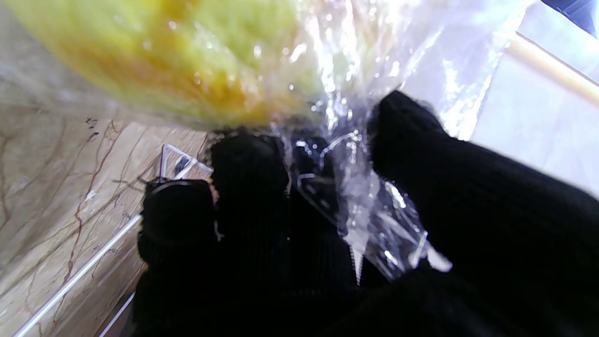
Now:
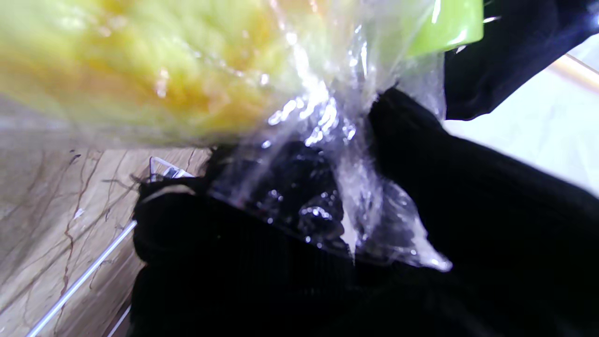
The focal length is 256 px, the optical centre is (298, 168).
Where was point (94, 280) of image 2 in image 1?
[96, 269]
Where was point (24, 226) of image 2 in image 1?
[36, 203]
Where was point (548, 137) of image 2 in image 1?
[552, 149]
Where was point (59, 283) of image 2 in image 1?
[64, 268]
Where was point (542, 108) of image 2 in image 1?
[547, 120]
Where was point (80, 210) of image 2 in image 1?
[92, 192]
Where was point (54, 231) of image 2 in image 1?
[65, 211]
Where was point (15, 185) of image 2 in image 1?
[33, 157]
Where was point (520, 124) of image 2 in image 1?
[525, 135]
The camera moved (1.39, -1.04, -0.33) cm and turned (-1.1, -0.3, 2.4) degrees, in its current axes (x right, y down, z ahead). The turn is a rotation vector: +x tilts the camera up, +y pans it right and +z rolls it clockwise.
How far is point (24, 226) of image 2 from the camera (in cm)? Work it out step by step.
In image 1: (36, 203)
Lens distortion: too large to triangulate
Depth by eye ≈ 14.0 cm
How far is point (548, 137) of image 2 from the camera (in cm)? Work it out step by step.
In image 1: (552, 149)
Lens distortion: small
Corrected for the turn = (552, 149) rotated by (1.1, 0.3, -2.4) degrees = (554, 133)
Shift in x = 554 − 548 = 6 px, too small to triangulate
Depth by eye ≈ 64.6 cm
